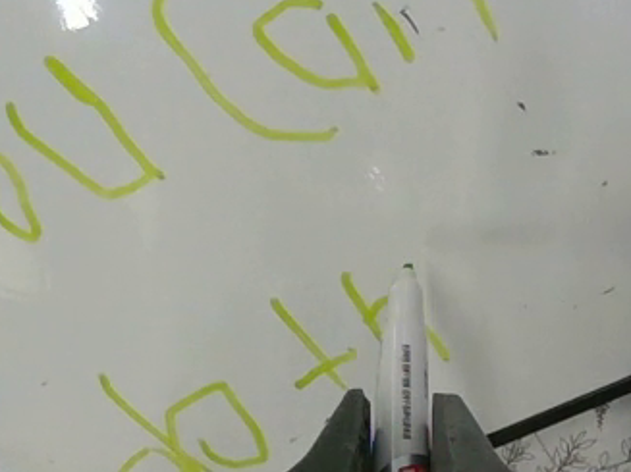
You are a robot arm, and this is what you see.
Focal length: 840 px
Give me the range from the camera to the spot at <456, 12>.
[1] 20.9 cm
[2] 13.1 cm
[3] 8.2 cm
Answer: 1
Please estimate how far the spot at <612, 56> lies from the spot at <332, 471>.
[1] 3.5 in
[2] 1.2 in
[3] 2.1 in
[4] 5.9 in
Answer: 4
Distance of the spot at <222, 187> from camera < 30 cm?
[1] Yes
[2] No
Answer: 1
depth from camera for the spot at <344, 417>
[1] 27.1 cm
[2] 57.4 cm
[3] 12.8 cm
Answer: 3
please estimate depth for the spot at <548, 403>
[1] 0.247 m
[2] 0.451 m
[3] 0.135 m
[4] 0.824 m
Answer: 1
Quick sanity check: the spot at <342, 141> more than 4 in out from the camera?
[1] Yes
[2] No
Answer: 1
